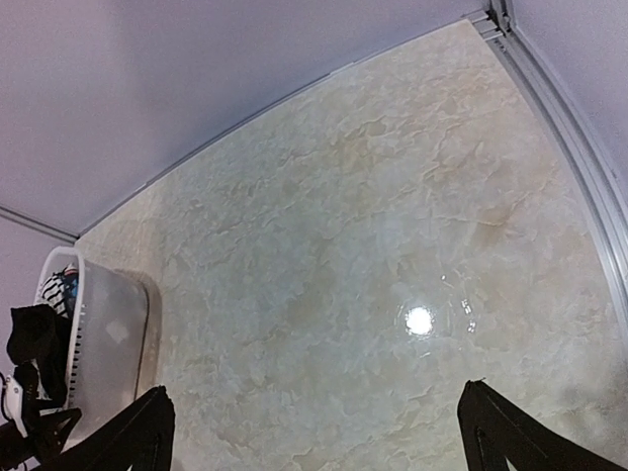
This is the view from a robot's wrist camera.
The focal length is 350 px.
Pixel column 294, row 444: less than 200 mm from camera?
No
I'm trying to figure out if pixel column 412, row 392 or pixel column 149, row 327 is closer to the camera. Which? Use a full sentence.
Pixel column 412, row 392 and pixel column 149, row 327 differ in depth, and the closer of them is pixel column 412, row 392.
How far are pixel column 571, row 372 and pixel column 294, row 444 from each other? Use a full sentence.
The straight-line distance between pixel column 571, row 372 and pixel column 294, row 444 is 294 mm.
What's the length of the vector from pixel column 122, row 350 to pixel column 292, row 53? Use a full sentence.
The estimated distance from pixel column 292, row 53 to pixel column 122, row 350 is 541 mm.
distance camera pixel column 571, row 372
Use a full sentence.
The camera is separated from pixel column 571, row 372 by 226 mm.
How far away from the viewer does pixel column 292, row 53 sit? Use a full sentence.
The distance from the camera to pixel column 292, row 53 is 469 mm.
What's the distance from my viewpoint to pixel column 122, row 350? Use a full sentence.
Seen from the camera, pixel column 122, row 350 lies at a depth of 485 mm.
